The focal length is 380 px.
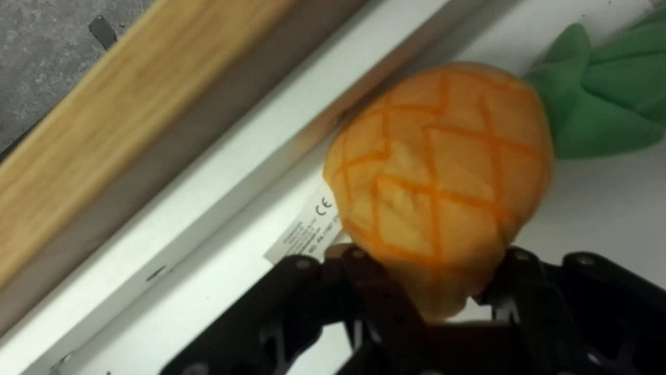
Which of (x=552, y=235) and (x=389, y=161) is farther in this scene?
(x=552, y=235)

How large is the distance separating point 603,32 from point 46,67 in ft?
3.974

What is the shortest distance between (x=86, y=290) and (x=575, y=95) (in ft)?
0.655

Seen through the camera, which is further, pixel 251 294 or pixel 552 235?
pixel 552 235

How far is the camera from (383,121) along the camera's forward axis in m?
0.125

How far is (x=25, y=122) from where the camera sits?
3.353 feet

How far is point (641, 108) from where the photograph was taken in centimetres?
14.1

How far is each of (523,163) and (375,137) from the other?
0.046 m

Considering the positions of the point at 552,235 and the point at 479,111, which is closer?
the point at 479,111

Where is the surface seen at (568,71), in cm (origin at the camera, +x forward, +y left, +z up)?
(14.9, -9.1, 4.6)

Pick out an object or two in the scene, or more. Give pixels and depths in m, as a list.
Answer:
- orange pineapple toy (448, 166): 0.113 m

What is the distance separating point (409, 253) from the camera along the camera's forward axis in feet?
0.376

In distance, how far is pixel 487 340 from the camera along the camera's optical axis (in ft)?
0.297

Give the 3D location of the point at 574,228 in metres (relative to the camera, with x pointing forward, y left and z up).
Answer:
(0.186, -0.117, -0.020)

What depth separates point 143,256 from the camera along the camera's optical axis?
0.453ft

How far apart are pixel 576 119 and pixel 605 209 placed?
0.064 m

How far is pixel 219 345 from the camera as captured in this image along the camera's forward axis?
0.087 meters

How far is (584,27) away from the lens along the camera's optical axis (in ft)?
0.557
